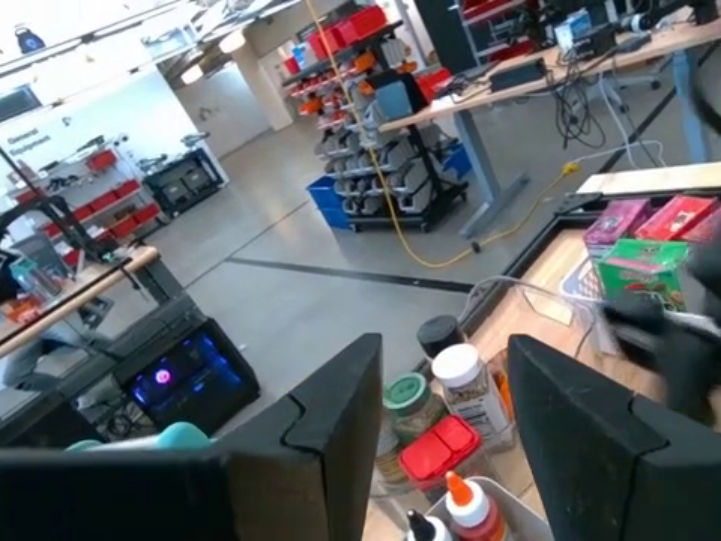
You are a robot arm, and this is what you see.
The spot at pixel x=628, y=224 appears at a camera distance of 0.5 m.
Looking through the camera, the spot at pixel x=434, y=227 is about 3.3 m away.
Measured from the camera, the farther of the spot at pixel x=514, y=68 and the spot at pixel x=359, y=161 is the spot at pixel x=359, y=161.
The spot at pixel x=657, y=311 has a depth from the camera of 0.3 m.
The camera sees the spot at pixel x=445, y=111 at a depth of 2.5 m.
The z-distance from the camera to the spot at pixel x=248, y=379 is 2.6 m.
